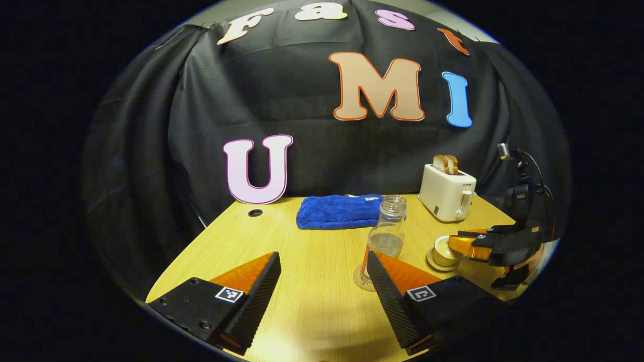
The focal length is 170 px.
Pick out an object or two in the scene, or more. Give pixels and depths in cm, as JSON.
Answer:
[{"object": "teacup", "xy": [445, 250], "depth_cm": 23.6}, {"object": "wooden table", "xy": [314, 304], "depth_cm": 20.0}]

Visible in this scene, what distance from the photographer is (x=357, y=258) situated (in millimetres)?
316

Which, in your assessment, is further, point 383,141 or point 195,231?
point 195,231

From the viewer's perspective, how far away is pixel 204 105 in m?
0.505

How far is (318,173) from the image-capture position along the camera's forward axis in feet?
2.015

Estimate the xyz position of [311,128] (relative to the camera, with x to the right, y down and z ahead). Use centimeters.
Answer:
(-3.8, -20.6, 54.6)

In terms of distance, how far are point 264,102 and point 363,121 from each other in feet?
1.187

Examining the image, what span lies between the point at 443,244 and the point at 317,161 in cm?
49.2

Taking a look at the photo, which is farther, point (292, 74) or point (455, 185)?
point (292, 74)

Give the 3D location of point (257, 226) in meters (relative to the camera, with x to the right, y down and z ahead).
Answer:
(-0.191, 0.152, 0.449)

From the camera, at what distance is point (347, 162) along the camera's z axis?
597 millimetres

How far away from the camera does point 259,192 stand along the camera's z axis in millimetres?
590

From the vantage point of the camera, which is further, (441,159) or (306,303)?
(441,159)

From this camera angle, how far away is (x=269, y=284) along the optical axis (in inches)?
3.67

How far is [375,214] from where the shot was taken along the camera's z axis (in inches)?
18.33

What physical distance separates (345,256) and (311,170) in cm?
37.7

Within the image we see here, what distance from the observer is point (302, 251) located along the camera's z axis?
0.349 m

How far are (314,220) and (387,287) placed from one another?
1.258ft
